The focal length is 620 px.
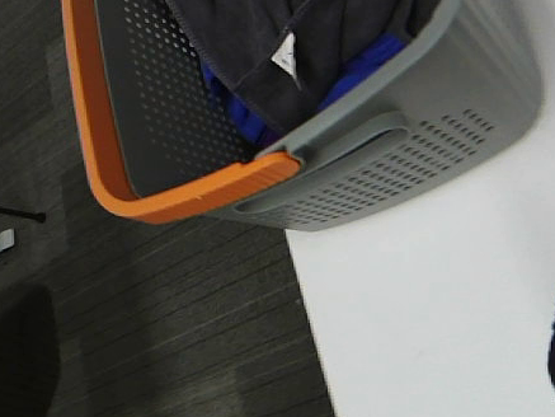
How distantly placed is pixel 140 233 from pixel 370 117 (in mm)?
1405

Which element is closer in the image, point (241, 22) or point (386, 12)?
point (386, 12)

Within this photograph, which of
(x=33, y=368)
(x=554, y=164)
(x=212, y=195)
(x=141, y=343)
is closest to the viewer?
(x=33, y=368)

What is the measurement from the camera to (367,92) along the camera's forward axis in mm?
289

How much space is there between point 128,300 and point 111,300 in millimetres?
68

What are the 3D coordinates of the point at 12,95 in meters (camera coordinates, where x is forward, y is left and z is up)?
(2.110, 0.877, 0.375)

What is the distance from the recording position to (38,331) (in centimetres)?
11.6

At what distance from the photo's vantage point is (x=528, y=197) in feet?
1.391

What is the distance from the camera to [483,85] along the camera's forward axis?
1.097 feet

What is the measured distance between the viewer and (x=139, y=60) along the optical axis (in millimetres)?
480

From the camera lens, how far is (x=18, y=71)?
2111mm

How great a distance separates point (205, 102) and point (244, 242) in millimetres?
946

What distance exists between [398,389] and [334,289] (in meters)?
0.090

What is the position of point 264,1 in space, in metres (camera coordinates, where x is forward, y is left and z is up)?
(0.482, 0.010, 0.161)

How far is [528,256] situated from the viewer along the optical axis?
41.9 centimetres

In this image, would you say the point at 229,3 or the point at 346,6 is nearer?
the point at 346,6

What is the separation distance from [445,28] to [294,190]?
150mm

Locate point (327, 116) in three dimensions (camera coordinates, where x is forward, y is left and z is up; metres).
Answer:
(0.301, -0.024, 0.045)

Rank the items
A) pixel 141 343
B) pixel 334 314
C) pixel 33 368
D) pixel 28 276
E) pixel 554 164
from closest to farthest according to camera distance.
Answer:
pixel 33 368 → pixel 554 164 → pixel 334 314 → pixel 141 343 → pixel 28 276

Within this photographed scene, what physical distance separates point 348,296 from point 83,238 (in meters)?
1.431

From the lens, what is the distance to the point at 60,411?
1.756m

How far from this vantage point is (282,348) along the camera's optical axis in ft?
4.436

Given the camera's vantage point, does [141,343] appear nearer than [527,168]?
No
